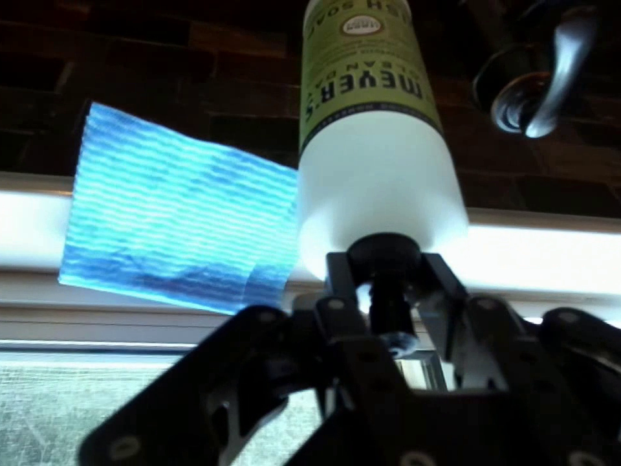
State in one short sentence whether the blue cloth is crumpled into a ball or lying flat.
The blue cloth is lying flat.
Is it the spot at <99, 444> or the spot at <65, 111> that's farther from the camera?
The spot at <65, 111> is the more distant one.
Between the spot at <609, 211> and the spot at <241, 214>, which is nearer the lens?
Should be the spot at <241, 214>.
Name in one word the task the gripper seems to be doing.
Grasping
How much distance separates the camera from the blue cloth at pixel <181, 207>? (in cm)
Its depth is about 29.9 cm.
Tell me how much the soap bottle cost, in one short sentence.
I can't tell the bottle's price from this photo.
